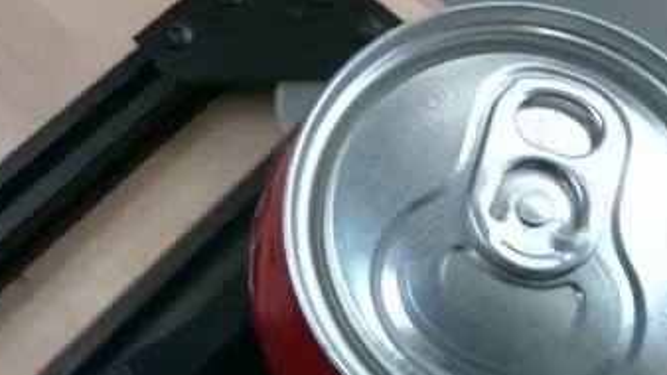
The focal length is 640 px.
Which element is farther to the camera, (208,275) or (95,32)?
(95,32)

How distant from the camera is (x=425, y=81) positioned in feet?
0.25

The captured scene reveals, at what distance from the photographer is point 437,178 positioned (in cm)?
7.0

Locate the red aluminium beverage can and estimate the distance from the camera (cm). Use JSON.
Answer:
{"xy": [510, 283], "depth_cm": 6.5}

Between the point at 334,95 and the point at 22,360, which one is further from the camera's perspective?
the point at 22,360

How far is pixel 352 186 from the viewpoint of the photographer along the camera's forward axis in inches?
2.77

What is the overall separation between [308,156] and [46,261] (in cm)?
15.6

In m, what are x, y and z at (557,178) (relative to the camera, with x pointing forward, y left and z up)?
(0.070, -0.025, 0.001)

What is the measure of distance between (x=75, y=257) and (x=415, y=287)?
0.16 meters

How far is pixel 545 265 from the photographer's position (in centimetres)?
6.4

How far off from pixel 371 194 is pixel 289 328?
17mm

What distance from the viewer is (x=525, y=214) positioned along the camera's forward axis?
0.07 meters

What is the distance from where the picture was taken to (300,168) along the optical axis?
0.07 meters

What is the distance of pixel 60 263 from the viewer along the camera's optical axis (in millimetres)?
201

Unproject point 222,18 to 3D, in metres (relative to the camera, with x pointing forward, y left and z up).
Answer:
(0.198, 0.033, 0.050)

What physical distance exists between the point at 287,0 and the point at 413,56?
0.13 metres

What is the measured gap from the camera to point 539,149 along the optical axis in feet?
0.23

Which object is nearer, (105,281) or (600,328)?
(600,328)
